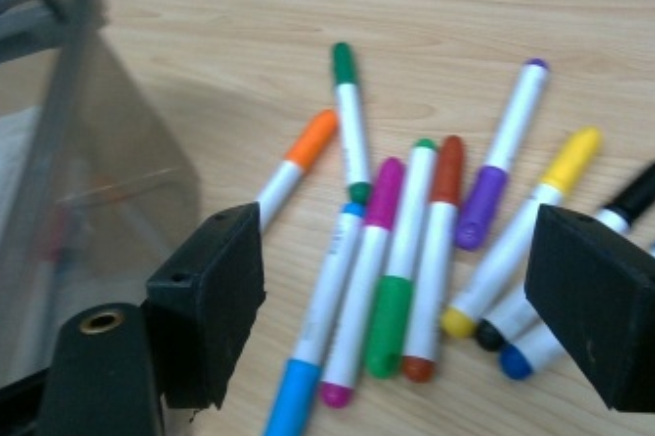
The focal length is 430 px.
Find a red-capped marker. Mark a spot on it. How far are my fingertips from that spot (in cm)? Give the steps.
Where the fingertips would meet: at (386, 239), depth ≈ 11.2 cm
Red-capped marker: at (444, 200), depth ≈ 22.5 cm
Forward = object depth - fingertip depth = 22.5 - 11.2 = 11.3 cm
Right of the fingertips ≈ 3.9 cm
Down from the fingertips ≈ -1.4 cm
Straight-line distance = sqrt(forward^2 + right^2 + down^2) = sqrt(11.3^2 + 3.9^2 + (-1.4)^2) = 12.0 cm
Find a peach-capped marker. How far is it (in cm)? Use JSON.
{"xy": [304, 153], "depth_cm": 26.4}
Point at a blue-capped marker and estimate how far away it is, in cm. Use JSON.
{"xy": [304, 366], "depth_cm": 19.9}
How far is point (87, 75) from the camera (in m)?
0.165
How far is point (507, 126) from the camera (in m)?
0.241
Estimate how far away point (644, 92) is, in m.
0.248
